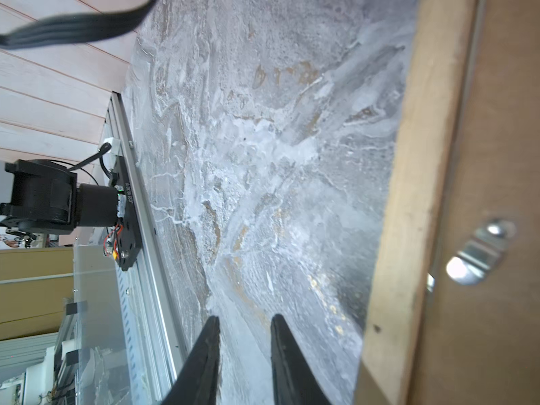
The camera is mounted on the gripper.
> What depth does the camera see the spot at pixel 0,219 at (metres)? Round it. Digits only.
0.21
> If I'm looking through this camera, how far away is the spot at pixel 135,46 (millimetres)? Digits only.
397
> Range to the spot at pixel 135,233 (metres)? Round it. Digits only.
0.30
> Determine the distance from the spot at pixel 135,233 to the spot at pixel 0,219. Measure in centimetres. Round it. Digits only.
14
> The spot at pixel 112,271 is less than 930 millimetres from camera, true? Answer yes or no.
yes
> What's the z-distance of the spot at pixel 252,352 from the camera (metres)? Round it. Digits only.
0.16
